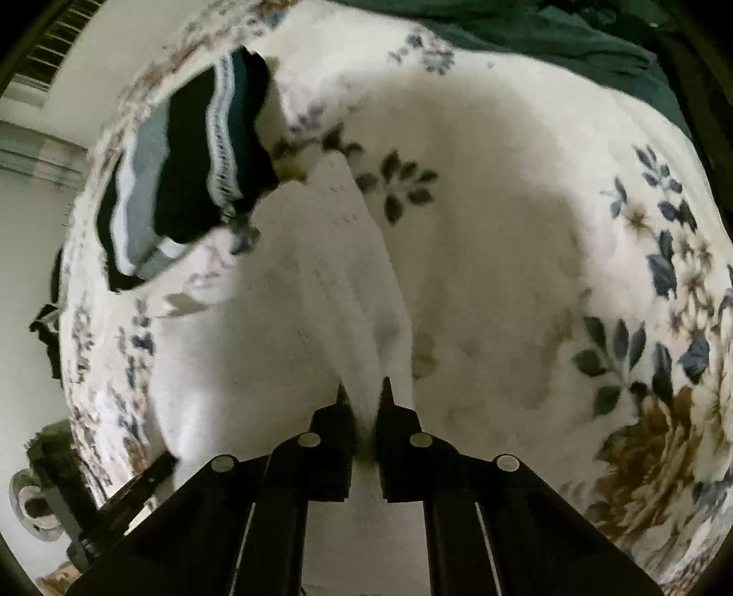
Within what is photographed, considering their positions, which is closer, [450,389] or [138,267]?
[450,389]

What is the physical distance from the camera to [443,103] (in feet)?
0.63

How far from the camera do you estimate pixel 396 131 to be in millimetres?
202

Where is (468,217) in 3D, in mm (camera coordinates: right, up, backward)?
(78, 69, -185)

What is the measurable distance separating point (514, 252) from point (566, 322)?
64mm

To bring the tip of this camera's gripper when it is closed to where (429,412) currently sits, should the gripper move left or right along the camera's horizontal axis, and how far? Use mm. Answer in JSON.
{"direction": "right", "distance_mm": 47}

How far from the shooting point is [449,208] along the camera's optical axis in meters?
0.19

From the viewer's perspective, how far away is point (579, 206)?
0.517ft

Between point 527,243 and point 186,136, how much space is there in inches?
12.92

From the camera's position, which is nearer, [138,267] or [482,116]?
[482,116]

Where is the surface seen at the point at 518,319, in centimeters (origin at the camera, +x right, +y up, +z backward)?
(10.8, -0.5, -17.2)

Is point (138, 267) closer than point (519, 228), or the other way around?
point (519, 228)

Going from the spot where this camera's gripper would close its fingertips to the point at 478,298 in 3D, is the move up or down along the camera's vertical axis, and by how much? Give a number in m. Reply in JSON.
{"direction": "up", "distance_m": 0.046}

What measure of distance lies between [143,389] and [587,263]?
1.658 feet

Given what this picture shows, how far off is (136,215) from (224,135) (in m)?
0.14

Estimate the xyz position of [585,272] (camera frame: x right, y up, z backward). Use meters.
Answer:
(0.164, 0.030, -0.157)

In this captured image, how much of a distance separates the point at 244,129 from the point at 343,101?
0.325 feet

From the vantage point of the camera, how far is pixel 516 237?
174mm

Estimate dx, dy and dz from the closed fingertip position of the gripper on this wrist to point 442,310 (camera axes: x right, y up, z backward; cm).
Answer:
(5.4, 3.8, -5.9)

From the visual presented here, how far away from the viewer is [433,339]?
0.19m

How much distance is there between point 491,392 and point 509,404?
16 mm

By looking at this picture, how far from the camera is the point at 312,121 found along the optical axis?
0.743 ft

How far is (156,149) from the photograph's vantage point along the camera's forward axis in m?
0.22

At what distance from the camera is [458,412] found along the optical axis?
18.0 centimetres

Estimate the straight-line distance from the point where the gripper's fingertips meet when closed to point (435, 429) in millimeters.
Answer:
87
